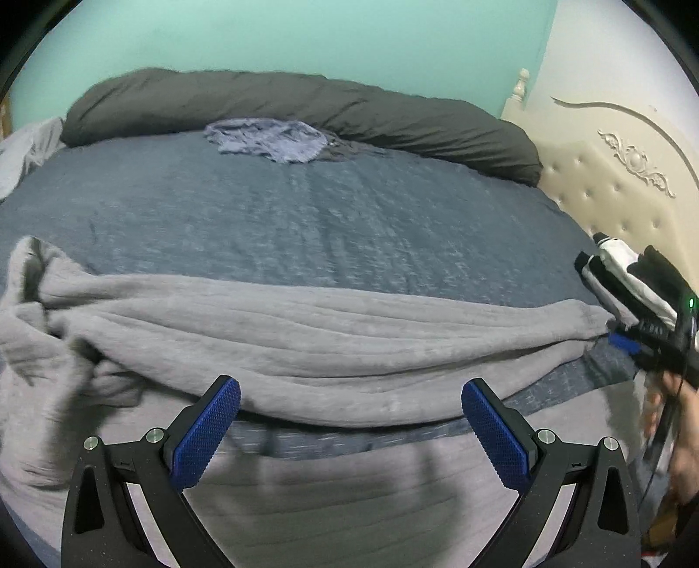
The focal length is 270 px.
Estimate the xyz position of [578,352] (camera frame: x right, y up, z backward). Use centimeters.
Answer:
(34.0, -8.5, -28.6)

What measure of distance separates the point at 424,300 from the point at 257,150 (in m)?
0.478

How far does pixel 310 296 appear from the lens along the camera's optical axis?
0.219 m

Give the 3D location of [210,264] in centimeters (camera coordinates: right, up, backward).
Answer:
(-14.7, 3.3, -25.4)

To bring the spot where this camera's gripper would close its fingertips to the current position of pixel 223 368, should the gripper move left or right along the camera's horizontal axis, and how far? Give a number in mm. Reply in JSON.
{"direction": "left", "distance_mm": 81}

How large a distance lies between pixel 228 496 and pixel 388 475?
0.105m

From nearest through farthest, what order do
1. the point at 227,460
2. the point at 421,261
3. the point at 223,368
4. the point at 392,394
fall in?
1. the point at 227,460
2. the point at 223,368
3. the point at 392,394
4. the point at 421,261

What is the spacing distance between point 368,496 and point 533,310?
0.306 meters

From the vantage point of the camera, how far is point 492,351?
0.229 metres

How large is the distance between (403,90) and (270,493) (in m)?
1.212

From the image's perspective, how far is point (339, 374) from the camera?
186 mm

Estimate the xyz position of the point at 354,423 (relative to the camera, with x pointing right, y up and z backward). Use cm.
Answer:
(0.3, -8.6, -16.6)

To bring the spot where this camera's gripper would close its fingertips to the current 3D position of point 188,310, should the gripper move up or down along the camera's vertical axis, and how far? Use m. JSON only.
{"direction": "up", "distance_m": 0.024}

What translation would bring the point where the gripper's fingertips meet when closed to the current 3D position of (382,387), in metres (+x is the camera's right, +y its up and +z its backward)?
(0.025, -0.035, -0.064)

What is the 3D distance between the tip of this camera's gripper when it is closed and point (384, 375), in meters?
0.078

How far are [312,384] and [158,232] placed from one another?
0.271 m

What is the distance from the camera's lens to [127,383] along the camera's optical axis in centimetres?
12.1

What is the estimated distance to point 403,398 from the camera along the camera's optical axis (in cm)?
18.5

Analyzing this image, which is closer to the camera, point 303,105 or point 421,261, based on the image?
point 421,261

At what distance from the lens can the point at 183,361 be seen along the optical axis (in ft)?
0.477

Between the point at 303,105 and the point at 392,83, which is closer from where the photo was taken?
the point at 303,105

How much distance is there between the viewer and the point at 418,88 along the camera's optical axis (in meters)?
0.843

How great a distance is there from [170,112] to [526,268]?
3.052ft

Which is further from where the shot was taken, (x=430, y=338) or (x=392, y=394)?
(x=430, y=338)

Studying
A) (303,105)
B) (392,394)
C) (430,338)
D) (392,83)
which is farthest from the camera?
(392,83)

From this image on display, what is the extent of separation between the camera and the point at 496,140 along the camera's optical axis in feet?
2.433

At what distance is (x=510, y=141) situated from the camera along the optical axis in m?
0.752
